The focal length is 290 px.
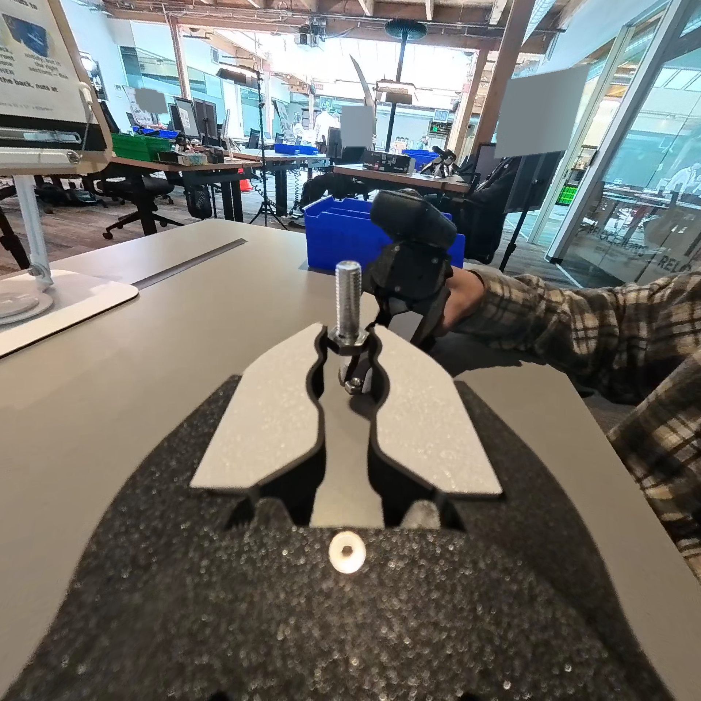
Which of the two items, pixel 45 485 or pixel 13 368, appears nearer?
pixel 45 485

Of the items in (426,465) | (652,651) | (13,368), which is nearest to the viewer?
(426,465)

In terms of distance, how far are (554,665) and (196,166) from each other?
2.631m

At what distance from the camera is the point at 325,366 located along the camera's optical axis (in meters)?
0.321

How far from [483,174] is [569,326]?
2.601 m

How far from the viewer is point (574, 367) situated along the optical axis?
370 mm

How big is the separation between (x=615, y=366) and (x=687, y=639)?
278 mm

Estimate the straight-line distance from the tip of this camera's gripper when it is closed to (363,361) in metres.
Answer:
0.174

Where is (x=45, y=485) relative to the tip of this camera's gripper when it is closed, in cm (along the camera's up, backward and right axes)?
(-9.6, -4.4, -19.5)

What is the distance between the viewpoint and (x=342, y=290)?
0.114m

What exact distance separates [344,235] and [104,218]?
154.07 inches

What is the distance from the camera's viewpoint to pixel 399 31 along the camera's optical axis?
2.721 m

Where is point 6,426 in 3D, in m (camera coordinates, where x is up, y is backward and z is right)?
(-0.057, -0.218, -0.255)

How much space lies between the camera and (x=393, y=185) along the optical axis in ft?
5.776

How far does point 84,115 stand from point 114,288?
196mm

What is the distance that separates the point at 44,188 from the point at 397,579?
505.9 centimetres

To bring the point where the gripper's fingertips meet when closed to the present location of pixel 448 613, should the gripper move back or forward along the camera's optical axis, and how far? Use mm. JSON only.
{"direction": "back", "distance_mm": 101}

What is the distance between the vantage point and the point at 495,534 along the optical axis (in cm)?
5.6

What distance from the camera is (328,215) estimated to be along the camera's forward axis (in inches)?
19.91

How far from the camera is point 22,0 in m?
0.279

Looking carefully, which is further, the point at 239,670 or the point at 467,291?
the point at 467,291

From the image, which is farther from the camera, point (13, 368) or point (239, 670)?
point (13, 368)

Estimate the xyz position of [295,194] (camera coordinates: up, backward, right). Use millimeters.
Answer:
(2403, -4517, -838)

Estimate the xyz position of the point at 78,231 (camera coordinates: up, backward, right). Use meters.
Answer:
(1.111, -2.741, -2.533)

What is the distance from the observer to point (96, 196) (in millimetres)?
3618

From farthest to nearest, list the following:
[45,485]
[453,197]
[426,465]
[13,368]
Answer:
[453,197]
[13,368]
[45,485]
[426,465]

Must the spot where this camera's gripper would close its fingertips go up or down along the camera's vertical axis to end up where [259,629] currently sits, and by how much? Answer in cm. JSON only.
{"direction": "down", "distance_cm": 4.9}
